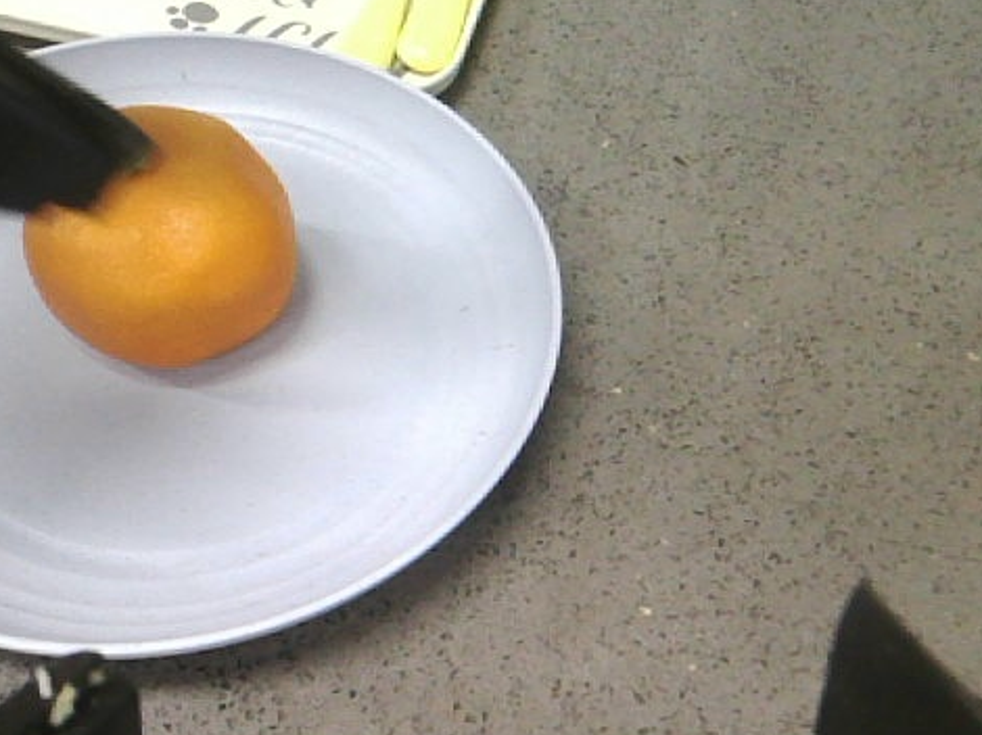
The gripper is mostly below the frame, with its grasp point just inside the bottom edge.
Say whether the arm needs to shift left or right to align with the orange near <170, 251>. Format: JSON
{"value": "left"}
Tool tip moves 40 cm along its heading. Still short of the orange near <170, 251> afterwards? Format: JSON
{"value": false}
